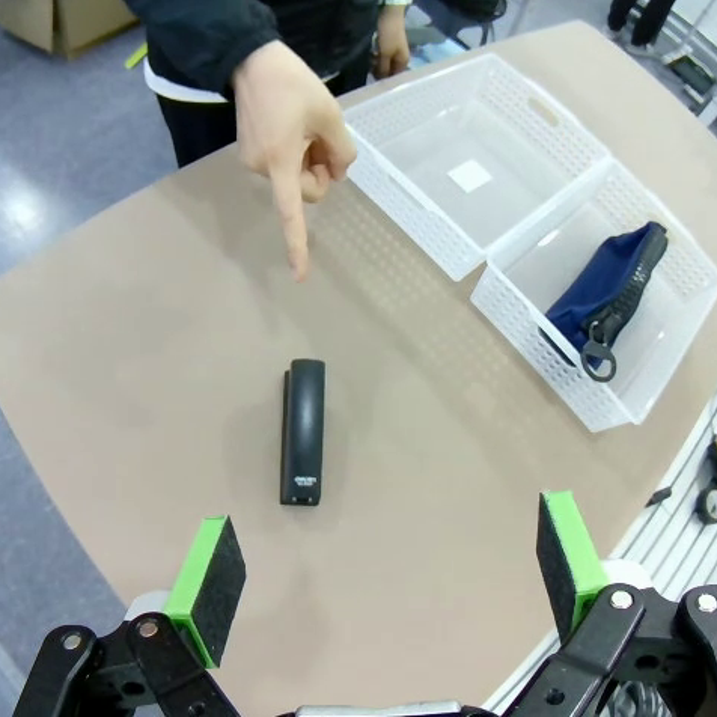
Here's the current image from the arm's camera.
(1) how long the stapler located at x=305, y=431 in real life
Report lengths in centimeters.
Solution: 11.6 cm
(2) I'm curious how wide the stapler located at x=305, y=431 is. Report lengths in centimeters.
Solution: 3.3 cm
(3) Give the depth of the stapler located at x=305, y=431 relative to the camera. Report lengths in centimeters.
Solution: 42.2 cm
